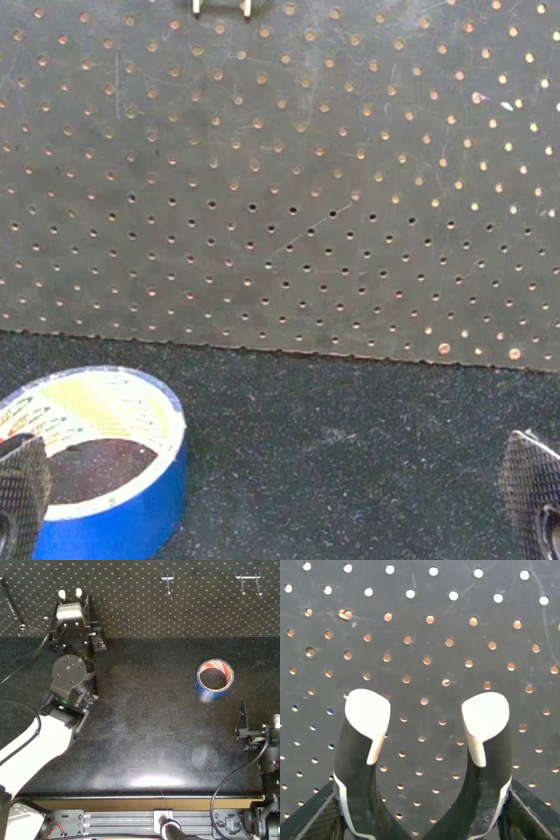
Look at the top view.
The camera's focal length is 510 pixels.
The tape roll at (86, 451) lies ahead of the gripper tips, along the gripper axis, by 13 cm.
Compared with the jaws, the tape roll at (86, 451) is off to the left.
